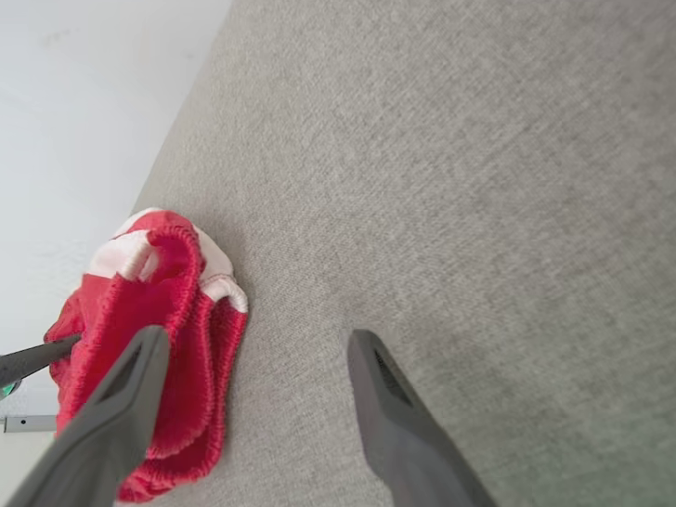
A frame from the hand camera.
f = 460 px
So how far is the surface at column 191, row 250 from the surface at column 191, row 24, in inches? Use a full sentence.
As the crow flies, the surface at column 191, row 250 to the surface at column 191, row 24 is 18.2 in.

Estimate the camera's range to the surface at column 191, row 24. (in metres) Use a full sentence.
The surface at column 191, row 24 has a depth from the camera of 0.529 m.

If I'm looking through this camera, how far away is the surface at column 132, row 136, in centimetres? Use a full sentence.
Relative to the camera, the surface at column 132, row 136 sits at a depth of 62.2 cm.

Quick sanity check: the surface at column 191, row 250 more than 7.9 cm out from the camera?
Yes

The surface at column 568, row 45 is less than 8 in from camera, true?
Yes

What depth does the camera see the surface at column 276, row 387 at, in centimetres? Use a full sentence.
In this image, the depth of the surface at column 276, row 387 is roughly 16.7 cm.

